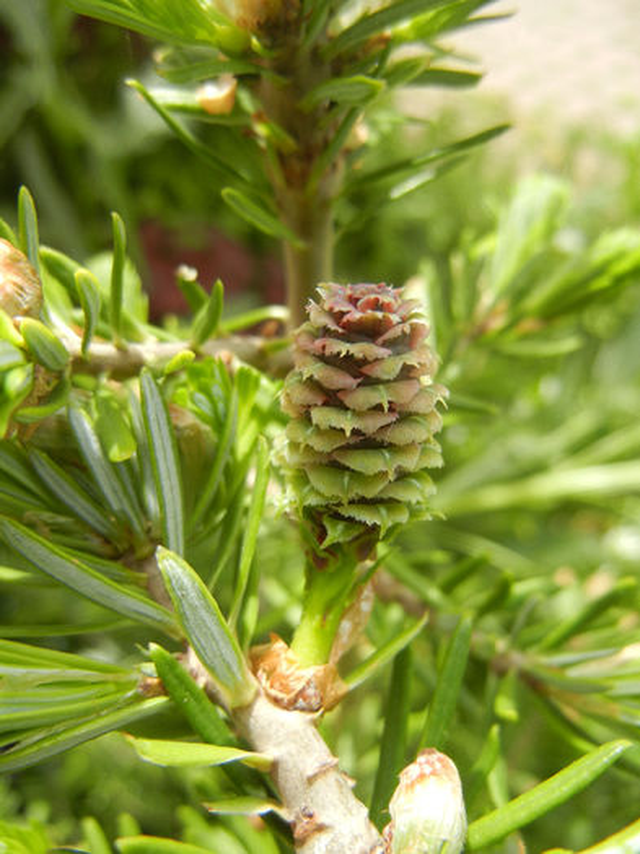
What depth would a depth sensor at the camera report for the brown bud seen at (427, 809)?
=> 11.0 centimeters
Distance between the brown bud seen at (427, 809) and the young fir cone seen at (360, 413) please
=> 3.8 centimeters
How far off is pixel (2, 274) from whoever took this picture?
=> 11.8 centimeters
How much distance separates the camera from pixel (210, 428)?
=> 13.8 centimeters
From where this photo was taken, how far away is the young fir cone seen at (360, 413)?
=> 11.8 centimeters
